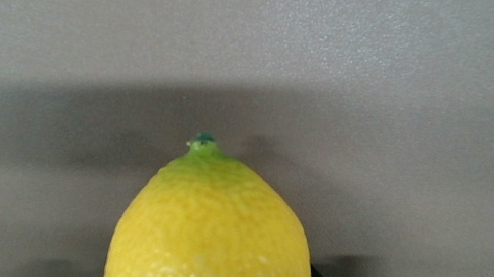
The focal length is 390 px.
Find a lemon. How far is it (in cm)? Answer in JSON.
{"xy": [209, 270], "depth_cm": 8.9}
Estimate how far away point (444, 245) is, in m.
0.140
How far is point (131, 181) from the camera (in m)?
0.140
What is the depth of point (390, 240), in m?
0.140
